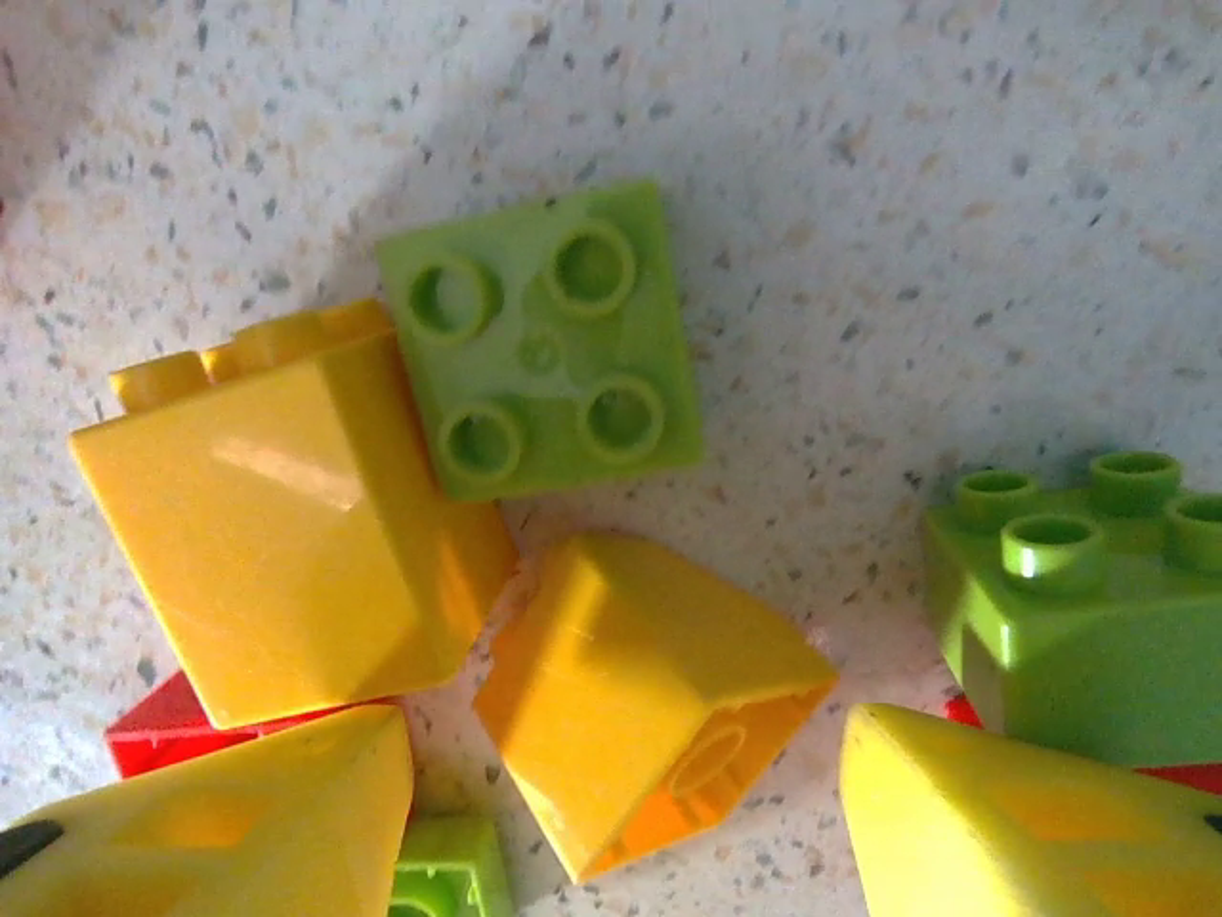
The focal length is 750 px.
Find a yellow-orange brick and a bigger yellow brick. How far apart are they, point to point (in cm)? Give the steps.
Yellow-orange brick: pixel (642, 698), depth ≈ 8.6 cm
Bigger yellow brick: pixel (287, 516), depth ≈ 7.9 cm
Offset across the image ≈ 4.3 cm
Depth offset = 8.6 - 7.9 = 0.7 cm
Total distance = √(offset across the image² + depth offset²) = √(4.3² + 0.7²) = 4.4 cm
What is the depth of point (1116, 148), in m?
0.09
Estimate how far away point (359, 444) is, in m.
0.08
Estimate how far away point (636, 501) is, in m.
0.11
